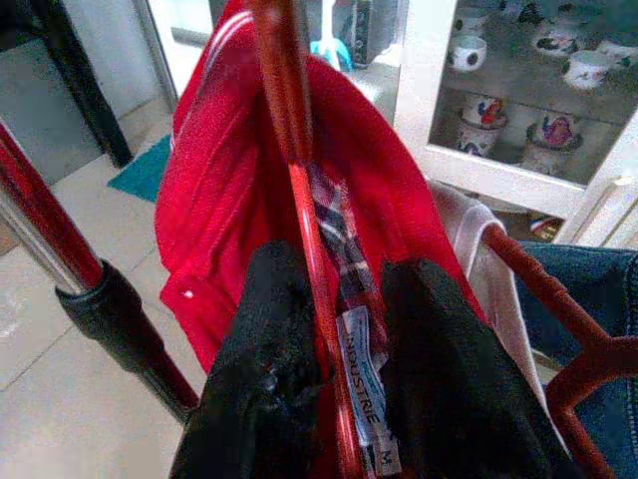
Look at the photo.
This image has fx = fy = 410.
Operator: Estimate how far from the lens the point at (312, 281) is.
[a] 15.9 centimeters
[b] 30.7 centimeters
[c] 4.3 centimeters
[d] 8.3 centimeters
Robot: d
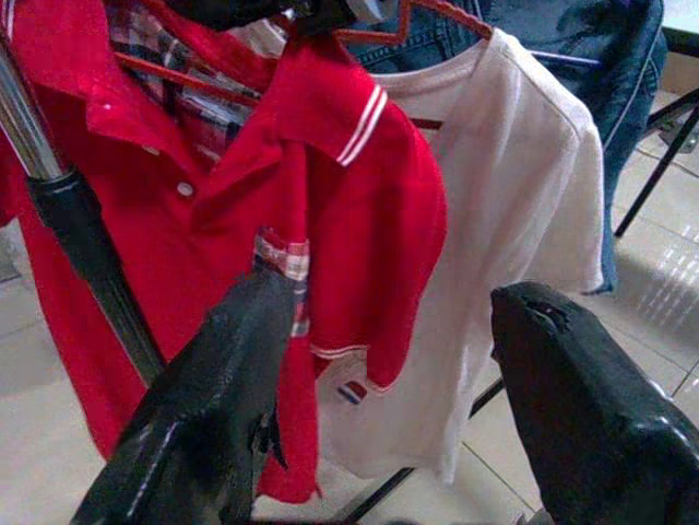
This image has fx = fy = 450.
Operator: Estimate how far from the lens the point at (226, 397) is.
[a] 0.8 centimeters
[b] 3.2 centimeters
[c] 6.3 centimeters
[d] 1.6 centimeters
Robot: c
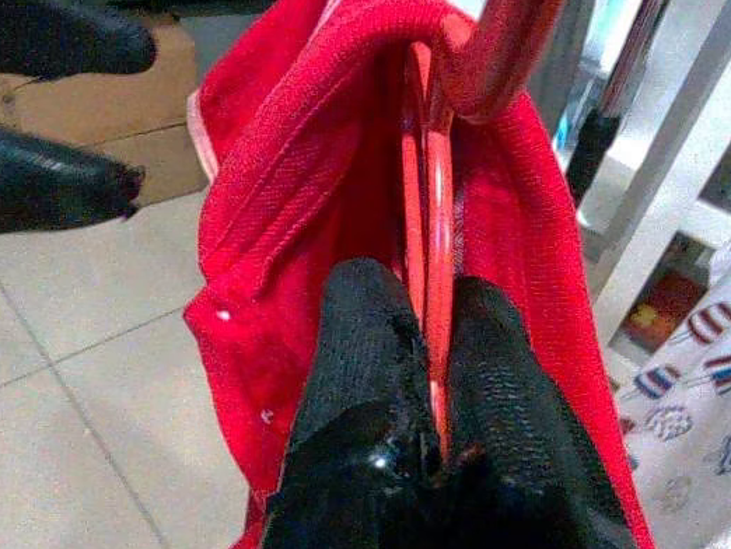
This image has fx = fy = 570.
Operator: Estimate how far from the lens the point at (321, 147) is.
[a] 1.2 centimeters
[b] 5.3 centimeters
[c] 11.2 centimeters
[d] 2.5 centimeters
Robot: c
